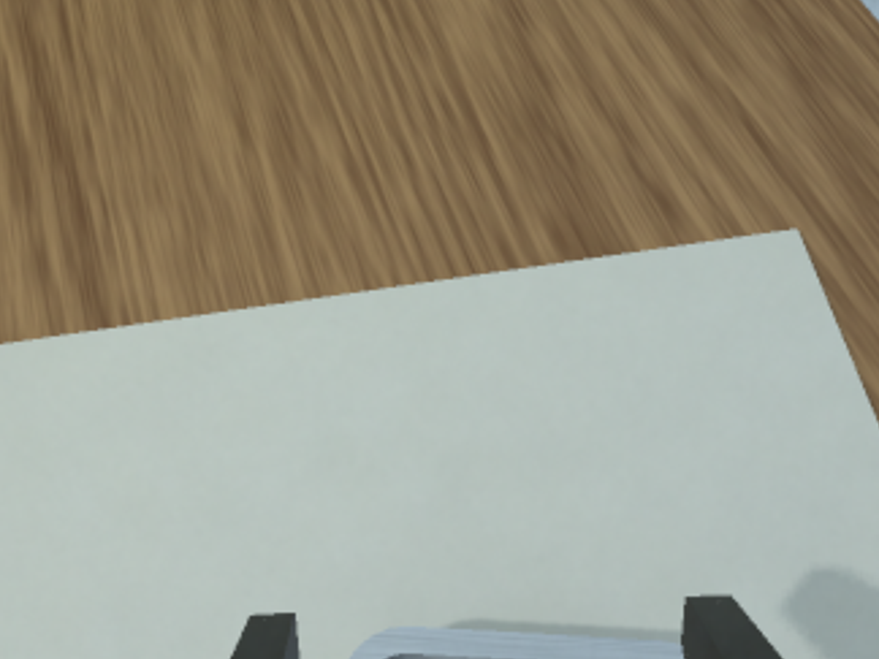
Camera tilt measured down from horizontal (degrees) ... 59 deg
